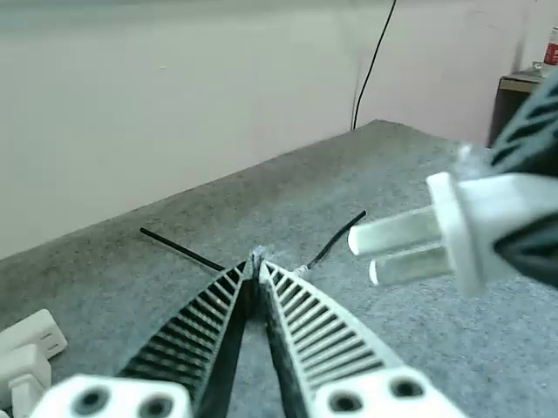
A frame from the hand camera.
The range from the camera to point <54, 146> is 15.7 inches.
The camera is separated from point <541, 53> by 42.9 inches.
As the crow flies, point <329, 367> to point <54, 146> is 15.9 inches.
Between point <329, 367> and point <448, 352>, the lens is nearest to point <329, 367>.
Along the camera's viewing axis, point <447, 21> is 29.7 inches out.
